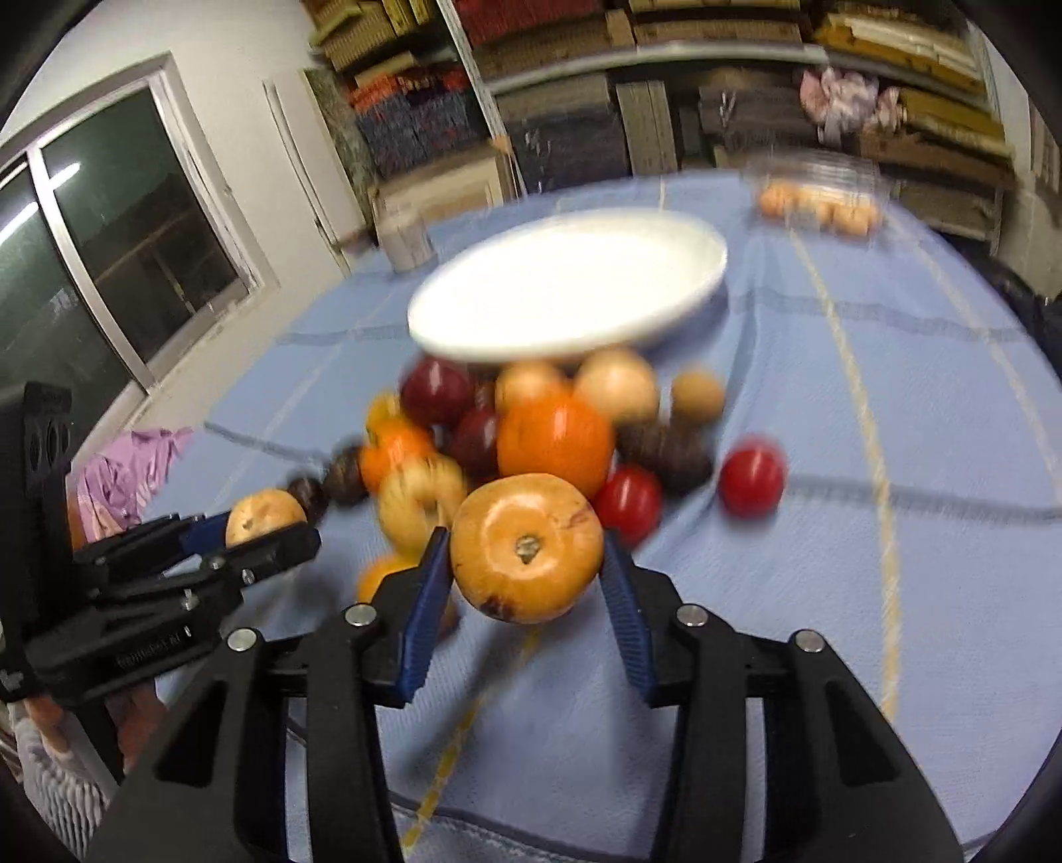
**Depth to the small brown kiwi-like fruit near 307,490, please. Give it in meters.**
0.225 meters

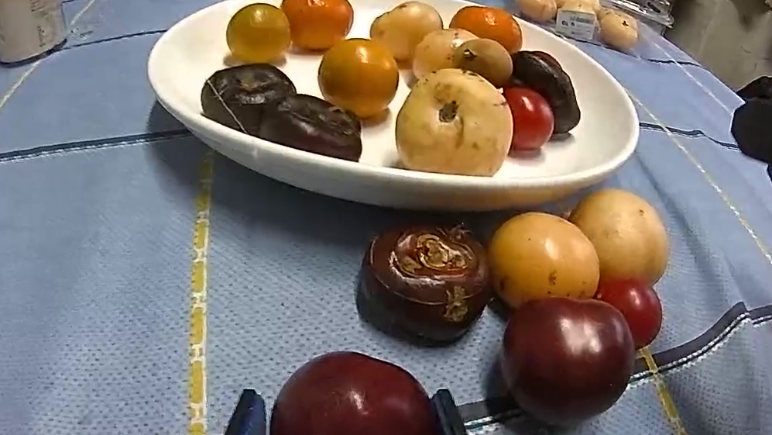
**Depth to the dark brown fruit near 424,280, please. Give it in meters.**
0.141 meters

